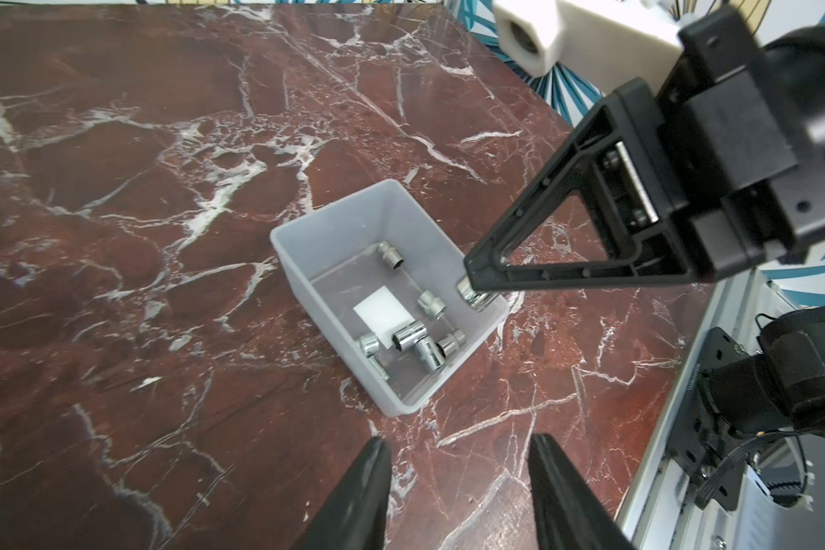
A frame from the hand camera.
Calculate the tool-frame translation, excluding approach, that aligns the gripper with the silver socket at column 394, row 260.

6.0 cm left and 4.6 cm down

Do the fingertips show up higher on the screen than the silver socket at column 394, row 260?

no

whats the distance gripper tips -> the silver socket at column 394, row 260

22.4 cm

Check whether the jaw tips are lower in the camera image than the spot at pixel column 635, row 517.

no

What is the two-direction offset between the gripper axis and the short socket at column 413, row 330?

3.7 cm left and 8.0 cm down

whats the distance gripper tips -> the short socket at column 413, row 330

17.8 cm

